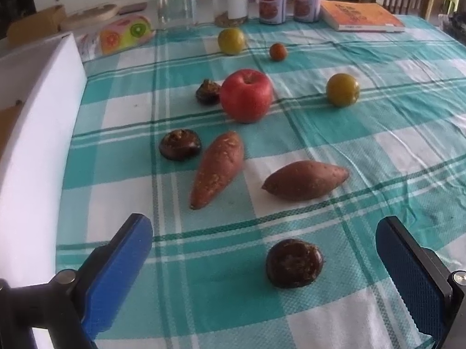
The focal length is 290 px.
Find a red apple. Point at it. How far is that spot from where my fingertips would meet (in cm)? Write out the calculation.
Where the fingertips would meet: at (261, 211), depth ≈ 13.1 cm
Red apple: at (246, 93), depth ≈ 33.3 cm
Ahead = object depth − fingertip depth = 33.3 − 13.1 = 20.2 cm
Right of the fingertips ≈ -1.8 cm
Down from the fingertips ≈ -8.7 cm
Straight-line distance = √(ahead² + right² + down²) = √(20.2² + (-1.8)² + (-8.7)²) = 22.1 cm
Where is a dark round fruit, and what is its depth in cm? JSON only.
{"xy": [294, 263], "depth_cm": 21.0}
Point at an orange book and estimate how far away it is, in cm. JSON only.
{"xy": [343, 16], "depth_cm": 62.7}
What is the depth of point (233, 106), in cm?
34.2
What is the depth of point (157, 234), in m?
0.251
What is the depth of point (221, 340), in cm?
18.2
